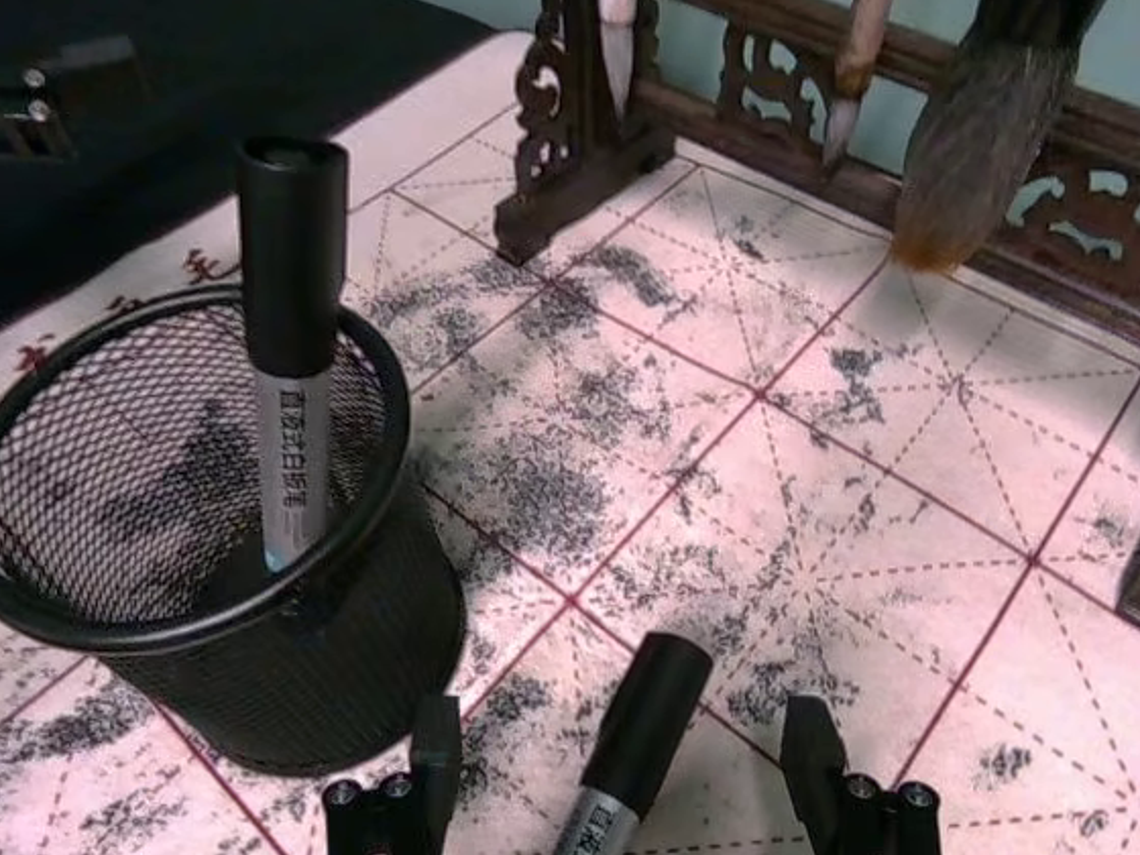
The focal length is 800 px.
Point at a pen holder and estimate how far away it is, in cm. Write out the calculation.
Location: (131, 422)
Endpoints: (29, 377), (460, 639)
Size in the image = √((460 − 29)² + (639 − 377)²) = 504 px
Actual size ≈ 11.9 cm
Distance from the camera = focal length × actual size / size in the image = 800 × 11.9 / 504 = 18.9 cm
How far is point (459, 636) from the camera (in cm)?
22.7
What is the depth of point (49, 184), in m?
0.359
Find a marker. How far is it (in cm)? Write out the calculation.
Location: (656, 701)
Endpoints: (590, 756), (659, 787)
Size in the image = √((659 − 590)² + (787 − 756)²) = 76 px
Actual size ≈ 1.8 cm
Distance from the camera = focal length × actual size / size in the image = 800 × 1.8 / 76 = 18.9 cm
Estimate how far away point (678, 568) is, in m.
0.239
